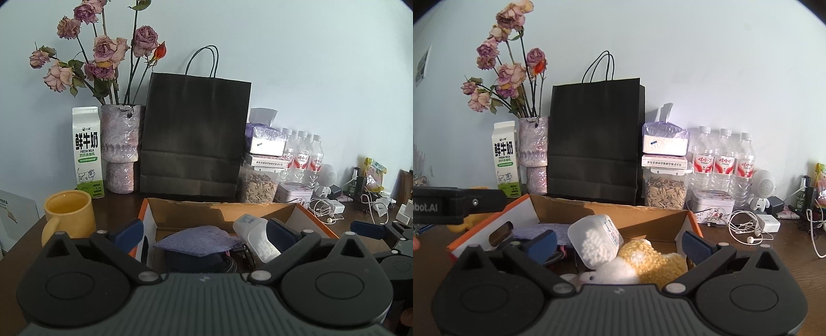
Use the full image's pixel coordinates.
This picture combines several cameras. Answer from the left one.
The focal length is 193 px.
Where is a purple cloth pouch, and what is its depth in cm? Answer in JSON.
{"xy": [197, 240], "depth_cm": 27.3}
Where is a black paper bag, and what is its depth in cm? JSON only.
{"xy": [193, 137], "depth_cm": 46.9}
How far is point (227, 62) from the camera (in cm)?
50.4
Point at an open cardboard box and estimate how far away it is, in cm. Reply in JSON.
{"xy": [222, 209], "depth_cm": 37.3}
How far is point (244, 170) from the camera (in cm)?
50.3
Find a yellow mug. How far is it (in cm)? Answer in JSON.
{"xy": [68, 216], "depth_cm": 24.0}
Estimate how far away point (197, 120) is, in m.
0.459
